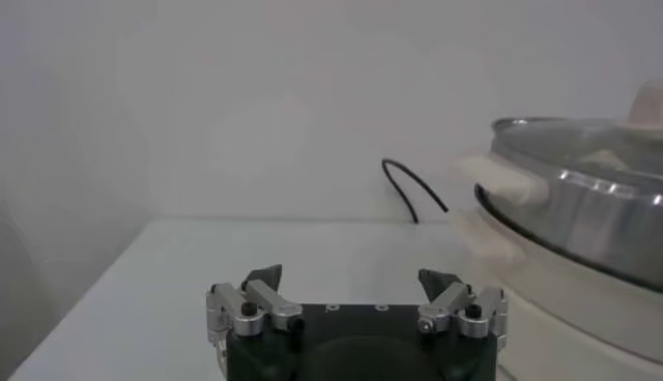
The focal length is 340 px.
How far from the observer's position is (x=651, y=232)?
0.219 meters

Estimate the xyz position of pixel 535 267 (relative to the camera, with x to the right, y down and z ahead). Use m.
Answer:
(0.167, 0.059, 0.279)

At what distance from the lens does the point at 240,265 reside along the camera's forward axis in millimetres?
462

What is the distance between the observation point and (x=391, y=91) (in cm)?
52.9

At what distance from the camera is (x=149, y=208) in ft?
1.802

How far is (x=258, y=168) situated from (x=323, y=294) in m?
0.236

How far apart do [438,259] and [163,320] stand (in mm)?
378

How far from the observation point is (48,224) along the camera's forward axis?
1.752ft

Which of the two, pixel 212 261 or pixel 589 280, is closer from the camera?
pixel 589 280

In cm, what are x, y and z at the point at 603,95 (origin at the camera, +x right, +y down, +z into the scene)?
(46.1, -17.0, 57.4)

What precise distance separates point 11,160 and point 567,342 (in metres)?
0.714

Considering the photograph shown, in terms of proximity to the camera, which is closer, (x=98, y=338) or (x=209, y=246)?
(x=98, y=338)

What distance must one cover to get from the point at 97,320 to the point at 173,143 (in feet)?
0.876

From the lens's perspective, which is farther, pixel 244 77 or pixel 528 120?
pixel 244 77

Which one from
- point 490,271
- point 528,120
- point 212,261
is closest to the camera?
point 490,271

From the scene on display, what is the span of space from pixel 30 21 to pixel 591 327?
2.283 ft

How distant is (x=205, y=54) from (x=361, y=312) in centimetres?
45.1

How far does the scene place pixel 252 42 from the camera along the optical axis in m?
0.483

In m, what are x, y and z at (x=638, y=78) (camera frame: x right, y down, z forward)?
(0.516, -0.198, 0.570)

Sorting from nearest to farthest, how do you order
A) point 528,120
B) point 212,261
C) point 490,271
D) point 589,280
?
point 589,280 < point 490,271 < point 528,120 < point 212,261

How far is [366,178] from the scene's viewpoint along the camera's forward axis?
58.0cm

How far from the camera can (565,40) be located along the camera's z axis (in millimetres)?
530

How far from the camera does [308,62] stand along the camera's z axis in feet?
1.641
